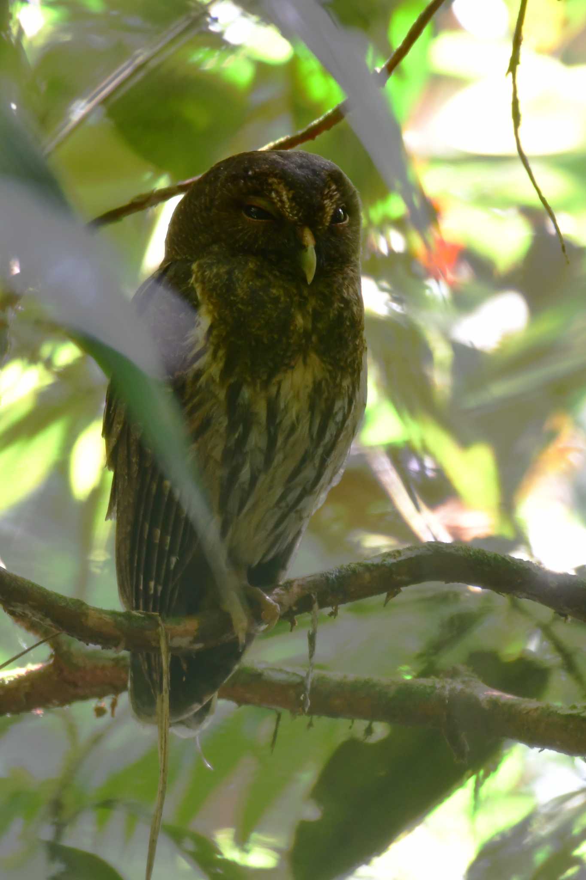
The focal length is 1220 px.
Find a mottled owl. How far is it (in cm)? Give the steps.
Position in the image: (240, 397)
Edge pixels: (174, 727), (297, 155)
Size in the image = sqrt((297 - 174)**2 + (727 - 155)**2) = 585 px
Real size ~ 31.0 cm
Distance from the camera = focal length * real size / size in the image = 1220 * 31.0 / 585 = 64.6 cm
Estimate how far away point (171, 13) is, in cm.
49.6
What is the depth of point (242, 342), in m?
0.627
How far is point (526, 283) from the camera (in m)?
0.561
